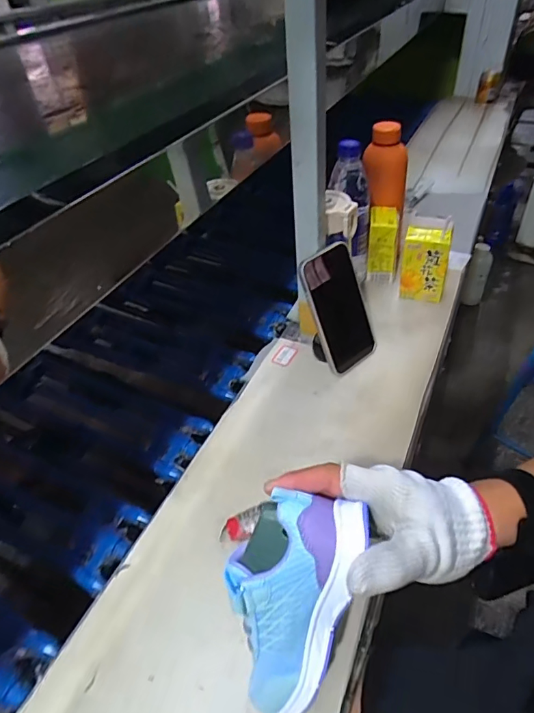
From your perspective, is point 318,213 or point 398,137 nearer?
point 318,213

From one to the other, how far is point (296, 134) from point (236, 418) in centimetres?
33.4

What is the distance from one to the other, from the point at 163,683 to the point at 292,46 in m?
0.560

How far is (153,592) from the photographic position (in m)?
0.445

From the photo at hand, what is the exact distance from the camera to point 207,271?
2.776 feet

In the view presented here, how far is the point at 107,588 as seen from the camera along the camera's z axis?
462 millimetres

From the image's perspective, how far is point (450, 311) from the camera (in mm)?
671

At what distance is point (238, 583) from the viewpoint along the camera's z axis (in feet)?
1.130

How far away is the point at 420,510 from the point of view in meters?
0.331

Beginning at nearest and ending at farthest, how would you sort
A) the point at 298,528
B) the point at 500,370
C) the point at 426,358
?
the point at 298,528, the point at 426,358, the point at 500,370

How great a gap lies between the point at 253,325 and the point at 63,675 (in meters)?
0.522

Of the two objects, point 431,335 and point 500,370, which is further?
point 500,370

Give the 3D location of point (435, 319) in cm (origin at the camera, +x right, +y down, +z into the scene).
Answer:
(25.0, -5.6, 66.3)

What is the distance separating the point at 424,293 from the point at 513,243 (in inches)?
59.45

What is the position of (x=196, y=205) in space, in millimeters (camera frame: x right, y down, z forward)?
(-90, -195, 583)

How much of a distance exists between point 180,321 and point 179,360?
79mm

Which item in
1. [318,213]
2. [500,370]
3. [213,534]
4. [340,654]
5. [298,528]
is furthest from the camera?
[500,370]

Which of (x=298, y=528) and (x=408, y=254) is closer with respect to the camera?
(x=298, y=528)

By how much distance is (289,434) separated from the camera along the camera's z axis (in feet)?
1.833

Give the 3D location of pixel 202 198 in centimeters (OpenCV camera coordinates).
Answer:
(-8.5, -20.7, 59.2)

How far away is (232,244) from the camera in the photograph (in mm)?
946

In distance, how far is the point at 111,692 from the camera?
15.85 inches

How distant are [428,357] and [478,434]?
94.9 centimetres
